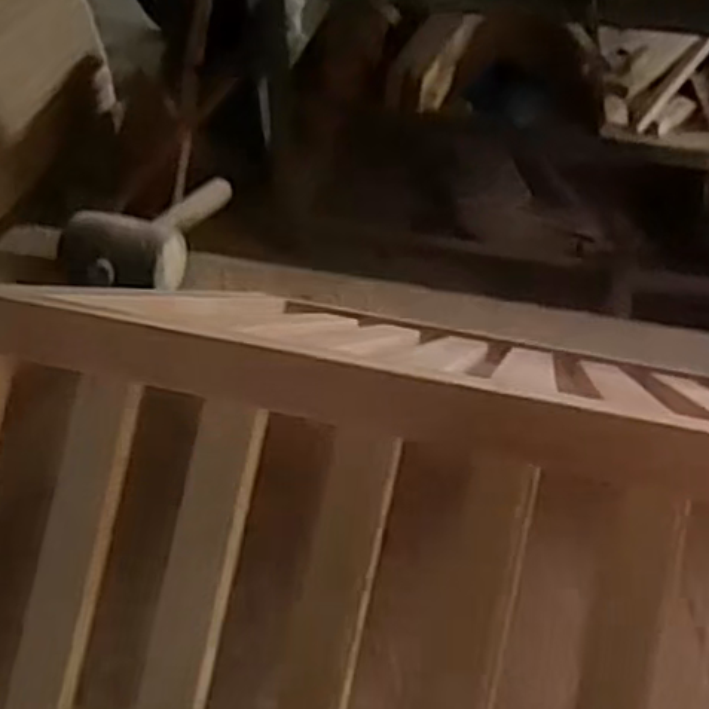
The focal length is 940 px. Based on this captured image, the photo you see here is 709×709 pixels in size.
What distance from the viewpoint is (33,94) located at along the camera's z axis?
2.007 m

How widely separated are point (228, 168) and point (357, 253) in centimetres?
33.7

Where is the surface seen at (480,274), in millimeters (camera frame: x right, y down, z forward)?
(272, -173, 2071)

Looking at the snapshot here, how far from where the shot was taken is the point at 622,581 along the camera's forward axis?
416 millimetres

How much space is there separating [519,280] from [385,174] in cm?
36.2

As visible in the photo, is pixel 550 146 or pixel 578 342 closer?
pixel 578 342

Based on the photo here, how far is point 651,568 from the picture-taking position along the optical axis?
1.355ft

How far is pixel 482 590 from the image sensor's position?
431 millimetres

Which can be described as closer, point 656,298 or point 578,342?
point 578,342

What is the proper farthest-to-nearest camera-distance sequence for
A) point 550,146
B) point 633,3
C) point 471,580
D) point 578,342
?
1. point 550,146
2. point 633,3
3. point 578,342
4. point 471,580

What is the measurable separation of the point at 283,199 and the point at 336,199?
114 mm

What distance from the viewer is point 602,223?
2162mm

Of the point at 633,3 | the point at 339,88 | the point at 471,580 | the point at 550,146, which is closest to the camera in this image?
the point at 471,580

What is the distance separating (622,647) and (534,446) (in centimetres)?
9.5

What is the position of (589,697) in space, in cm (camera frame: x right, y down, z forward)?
(10.3, 15.1, 41.9)

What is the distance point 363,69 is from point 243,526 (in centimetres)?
157.3

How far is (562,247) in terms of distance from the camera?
2.193 m

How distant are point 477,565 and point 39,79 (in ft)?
6.163

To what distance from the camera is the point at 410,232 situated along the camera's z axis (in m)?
2.055

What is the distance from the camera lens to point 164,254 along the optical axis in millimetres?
1045

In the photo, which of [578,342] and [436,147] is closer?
[578,342]

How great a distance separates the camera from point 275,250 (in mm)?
2064

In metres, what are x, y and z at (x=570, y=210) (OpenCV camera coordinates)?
(0.486, -0.326, 2.184)
